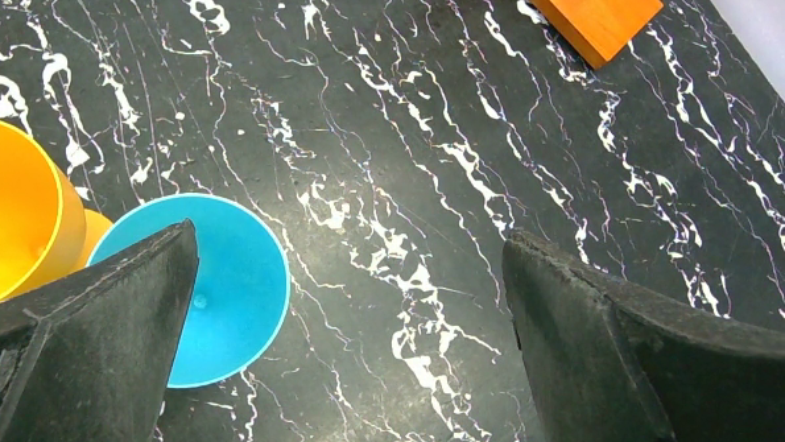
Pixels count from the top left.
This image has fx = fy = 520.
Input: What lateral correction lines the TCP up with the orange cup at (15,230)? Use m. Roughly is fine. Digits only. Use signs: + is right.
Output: -0.20
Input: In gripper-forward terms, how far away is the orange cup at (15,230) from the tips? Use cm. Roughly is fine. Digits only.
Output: 8
